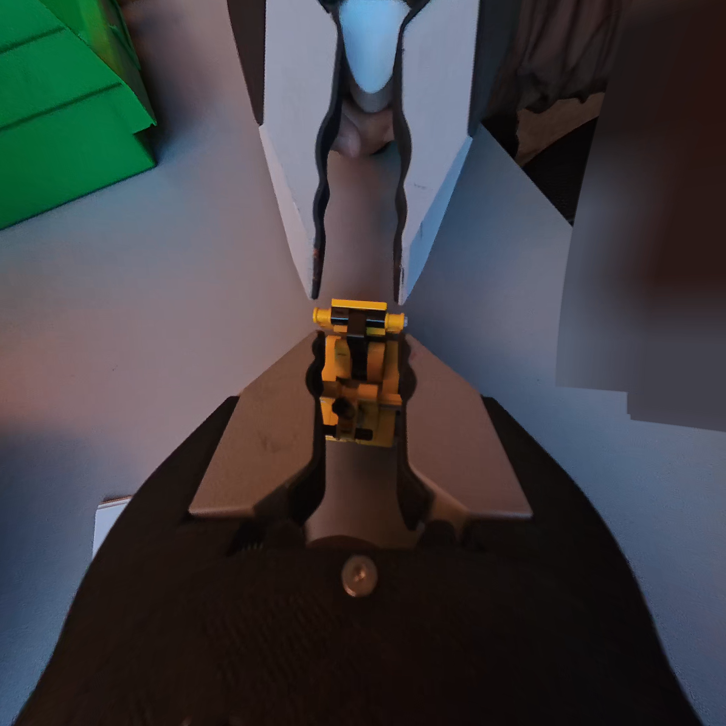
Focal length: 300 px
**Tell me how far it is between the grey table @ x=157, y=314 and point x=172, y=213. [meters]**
0.076 meters

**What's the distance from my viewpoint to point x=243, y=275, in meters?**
Around 0.191 meters.

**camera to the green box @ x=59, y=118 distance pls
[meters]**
It's 0.174 meters away.

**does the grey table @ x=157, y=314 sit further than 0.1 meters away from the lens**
yes

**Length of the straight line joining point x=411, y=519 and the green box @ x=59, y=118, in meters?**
It's about 0.276 meters.

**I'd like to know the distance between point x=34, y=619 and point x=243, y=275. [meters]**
Approximately 0.199 meters.

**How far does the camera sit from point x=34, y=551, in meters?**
Estimated at 0.153 meters.

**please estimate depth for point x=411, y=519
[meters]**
I'd say 0.077 meters.

